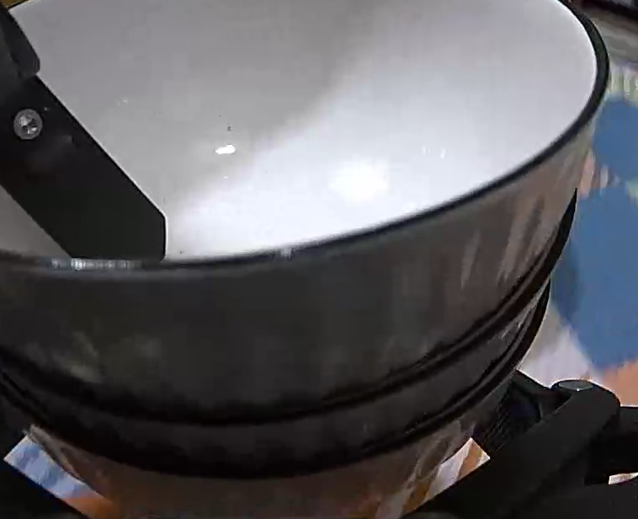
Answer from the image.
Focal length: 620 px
is the point at (342, 59) closer than 200mm to the camera
Options: Yes | No
=> Yes
delta depth the point at (624, 152) vs the point at (181, 5)?
Options: 1083mm | 2006mm | 316mm | 585mm
=> 316mm
What depth does the camera see the point at (550, 449) at?
Options: 74mm | 162mm
=> 74mm
Farther one, the point at (312, 58) or the point at (608, 232)?
Options: the point at (312, 58) | the point at (608, 232)
=> the point at (608, 232)
What distance is the point at (191, 91) from the camera at?
Options: 89mm | 51mm | 153mm | 30mm
=> 153mm
How far is it from the point at (191, 91) over to the point at (181, 5)?
Options: 10mm | 22mm
=> 22mm
